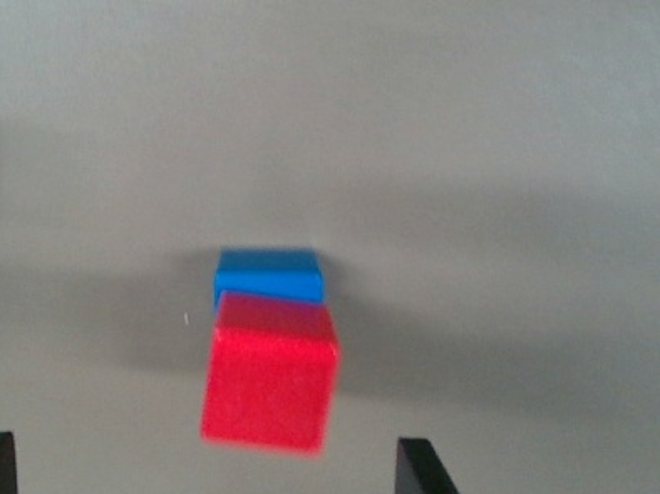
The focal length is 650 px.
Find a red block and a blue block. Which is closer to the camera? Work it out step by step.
Red block: at (268, 374), depth ~ 26.0 cm
Blue block: at (268, 273), depth ~ 30.1 cm
Depths: 26.0 < 30.1
Answer: red block
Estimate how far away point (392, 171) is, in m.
0.332
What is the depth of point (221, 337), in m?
0.258
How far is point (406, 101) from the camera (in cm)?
32.5
